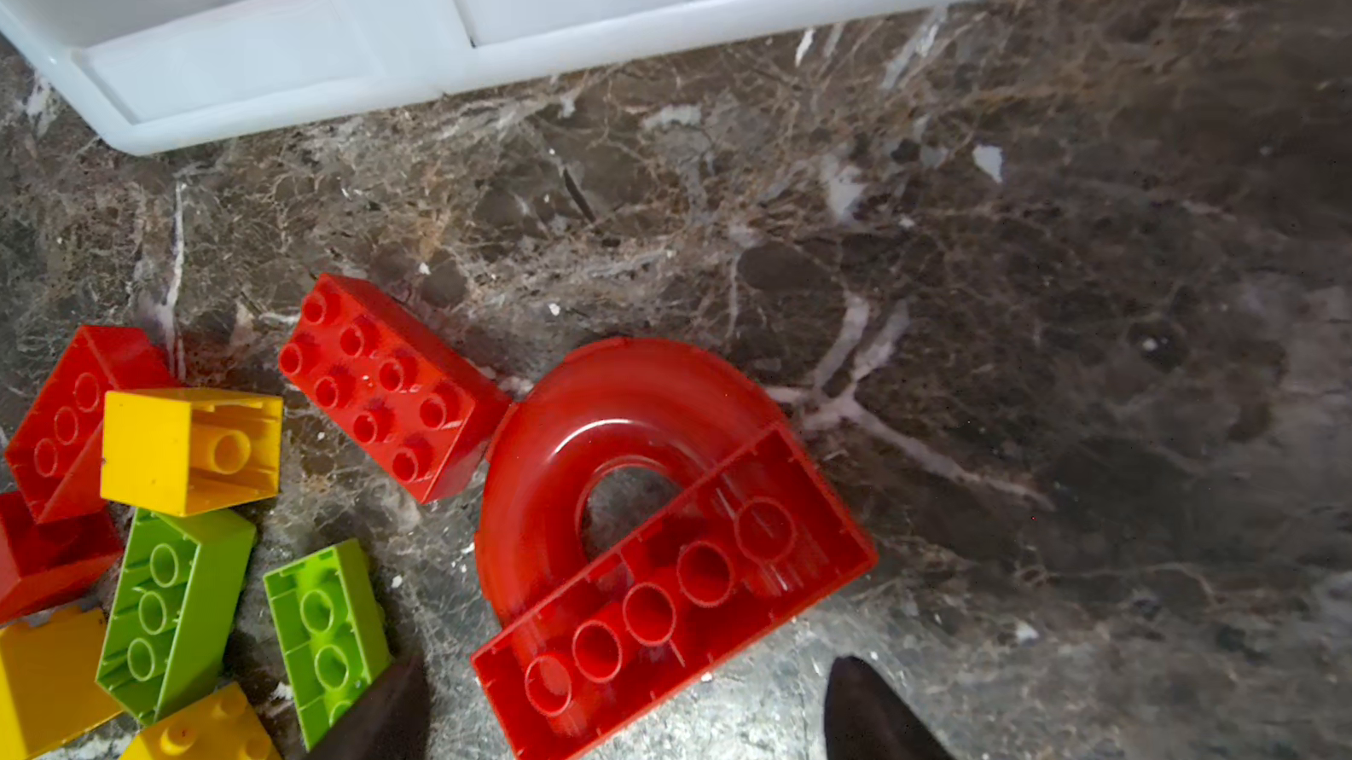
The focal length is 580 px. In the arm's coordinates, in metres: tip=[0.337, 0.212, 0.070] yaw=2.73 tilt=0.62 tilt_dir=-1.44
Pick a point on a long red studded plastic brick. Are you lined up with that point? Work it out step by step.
Long red studded plastic brick: pixel (756, 542)
Going straight down, the gripper lands at: (673, 615)
Error right in the image ≈ 0.017 m
Error up in the image ≈ 0.016 m
Image right, in the arm's axes = (cos(yaw), sin(yaw)) = (cos(2.73), sin(2.73)) = (-0.916, 0.400)
Image up, in the arm's axes = (-sin(yaw), cos(yaw)) = (-0.400, -0.916)
Move = error right * image right + error up * image up = 0.017 * (-0.916, 0.400) + 0.016 * (-0.400, -0.916) = (-0.022, -0.008) m
Target = tip + move = (0.337, 0.212) + (-0.022, -0.008) = (0.315, 0.204) m
Length of the move = sqrt((-0.022)^2 + (-0.008)^2) = 0.023 m
Lined up (within 0.02 m)? 0.023 >= 0.02, so no
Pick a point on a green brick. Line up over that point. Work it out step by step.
Green brick: pixel (187, 553)
Going straight down, the gripper lands at: (673, 615)
Error right in the image ≈ -0.163 m
Error up in the image ≈ -0.005 m (as if seen from straight overhead; perspective puts the point's pixel above the landing spot)
Image right, in the arm's axes = (cos(yaw), sin(yaw)) = (cos(2.73), sin(2.73)) = (-0.916, 0.400)
Image up, in the arm's axes = (-sin(yaw), cos(yaw)) = (-0.400, -0.916)
Move = error right * image right + error up * image up = -0.163 * (-0.916, 0.400) + (-0.005) * (-0.400, -0.916) = (0.151, -0.061) m
Target = tip + move = (0.337, 0.212) + (0.151, -0.061) = (0.488, 0.151) m
Length of the move = sqrt(0.151^2 + (-0.061)^2) = 0.163 m
Lined up already (within 0.02 m)? 0.163 >= 0.02, so no
